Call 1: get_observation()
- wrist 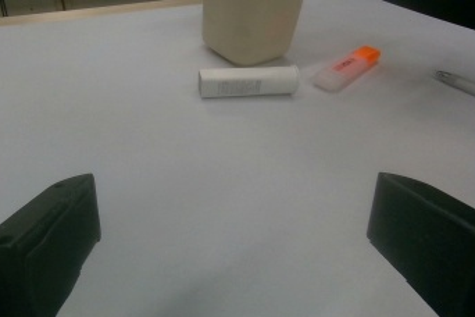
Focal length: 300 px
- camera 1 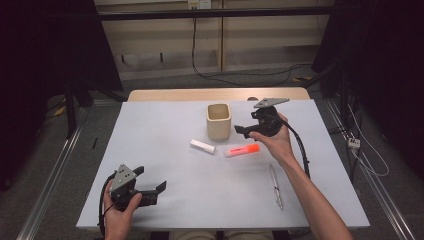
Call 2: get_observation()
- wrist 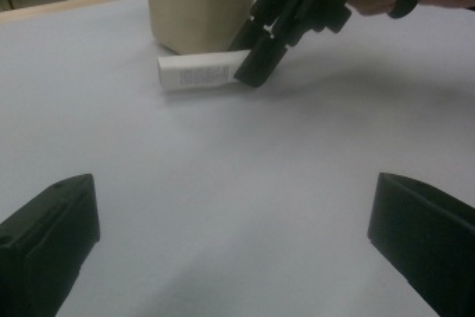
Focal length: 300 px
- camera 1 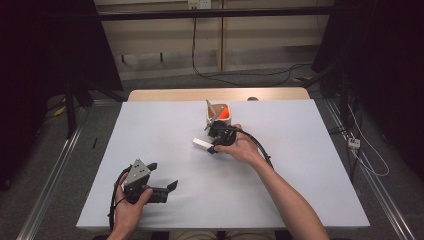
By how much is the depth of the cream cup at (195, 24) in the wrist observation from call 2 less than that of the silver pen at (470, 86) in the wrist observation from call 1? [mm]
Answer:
62 millimeters
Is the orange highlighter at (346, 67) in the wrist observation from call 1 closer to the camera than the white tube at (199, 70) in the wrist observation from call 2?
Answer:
no
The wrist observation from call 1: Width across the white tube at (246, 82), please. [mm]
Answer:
~24 millimeters
